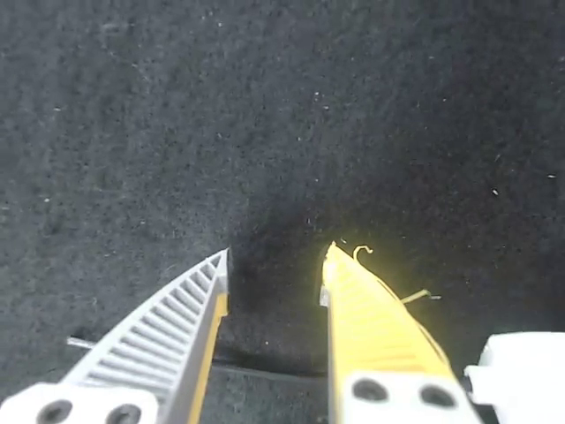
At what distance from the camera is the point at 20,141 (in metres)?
0.12

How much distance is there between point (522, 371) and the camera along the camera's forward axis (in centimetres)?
12.0

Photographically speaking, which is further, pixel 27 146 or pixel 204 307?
pixel 27 146

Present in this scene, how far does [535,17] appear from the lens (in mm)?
122

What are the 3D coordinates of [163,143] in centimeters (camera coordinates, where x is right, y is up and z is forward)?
(-3.3, 1.9, 12.4)

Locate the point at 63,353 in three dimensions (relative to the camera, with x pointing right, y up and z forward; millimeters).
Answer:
(-69, -49, 134)

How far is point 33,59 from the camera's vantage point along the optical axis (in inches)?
4.65

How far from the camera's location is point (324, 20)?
12.0 centimetres

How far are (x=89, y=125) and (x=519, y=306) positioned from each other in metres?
0.15

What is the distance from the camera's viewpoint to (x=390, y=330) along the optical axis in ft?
0.28

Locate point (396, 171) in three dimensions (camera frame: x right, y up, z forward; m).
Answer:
(0.040, 0.011, 0.128)

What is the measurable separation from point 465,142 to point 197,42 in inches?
3.48

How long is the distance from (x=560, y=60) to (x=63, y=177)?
15.8cm

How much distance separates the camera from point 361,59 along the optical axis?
122 mm

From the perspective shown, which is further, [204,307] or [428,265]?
[428,265]

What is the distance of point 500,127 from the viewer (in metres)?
0.13

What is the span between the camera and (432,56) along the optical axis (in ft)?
0.40

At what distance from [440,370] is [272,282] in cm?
6.6

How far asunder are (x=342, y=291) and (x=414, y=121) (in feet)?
0.20

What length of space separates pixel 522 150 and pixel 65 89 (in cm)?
14.2
